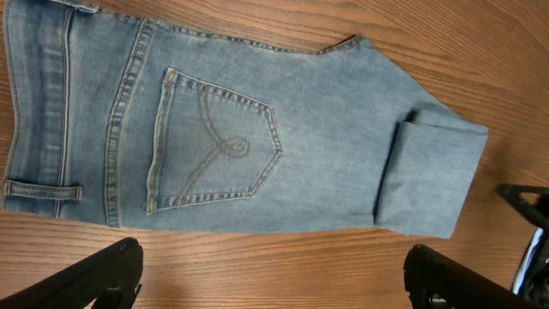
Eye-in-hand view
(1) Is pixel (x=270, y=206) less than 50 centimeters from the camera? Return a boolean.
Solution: true
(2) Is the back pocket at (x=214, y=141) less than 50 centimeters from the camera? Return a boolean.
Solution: true
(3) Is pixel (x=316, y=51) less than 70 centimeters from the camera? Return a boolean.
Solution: true
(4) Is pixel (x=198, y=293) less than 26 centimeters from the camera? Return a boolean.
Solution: false
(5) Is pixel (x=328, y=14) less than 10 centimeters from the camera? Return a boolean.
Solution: false
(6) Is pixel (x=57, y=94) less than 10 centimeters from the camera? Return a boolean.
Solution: false
